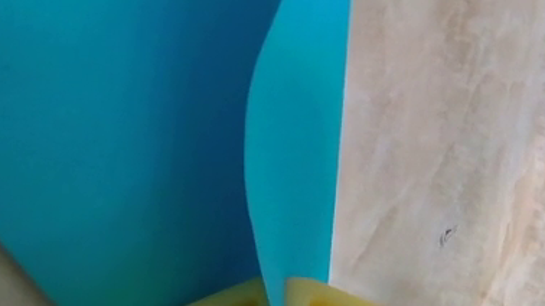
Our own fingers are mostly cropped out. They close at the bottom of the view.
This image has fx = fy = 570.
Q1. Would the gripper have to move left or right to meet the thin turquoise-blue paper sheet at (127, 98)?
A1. Left, judging by the image.

